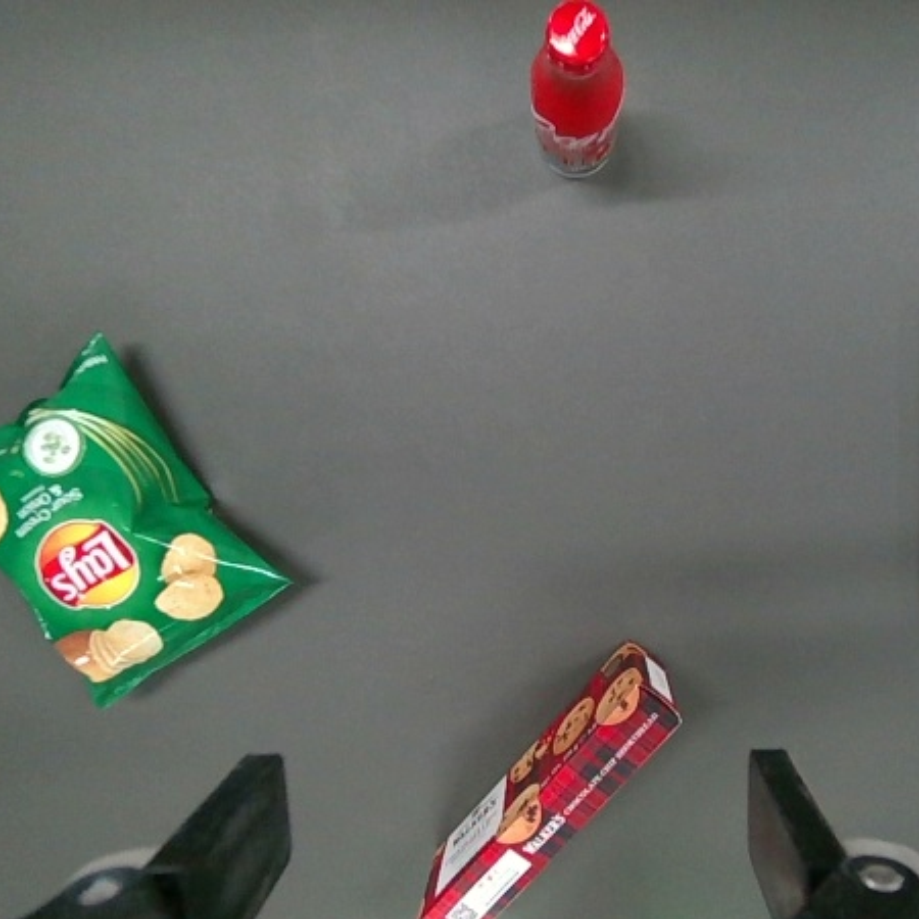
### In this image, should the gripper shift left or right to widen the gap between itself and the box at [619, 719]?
left

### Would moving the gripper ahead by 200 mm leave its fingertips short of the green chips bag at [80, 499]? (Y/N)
Y

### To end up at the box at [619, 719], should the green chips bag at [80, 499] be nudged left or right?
right

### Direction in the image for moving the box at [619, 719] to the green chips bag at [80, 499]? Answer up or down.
up

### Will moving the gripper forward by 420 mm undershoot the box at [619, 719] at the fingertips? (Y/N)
N

